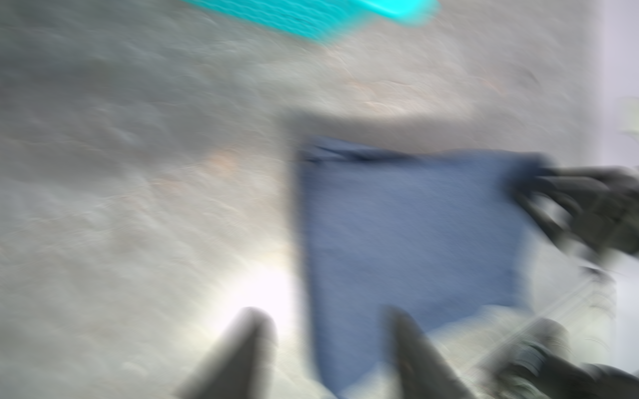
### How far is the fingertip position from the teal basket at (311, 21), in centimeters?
20.0 centimeters

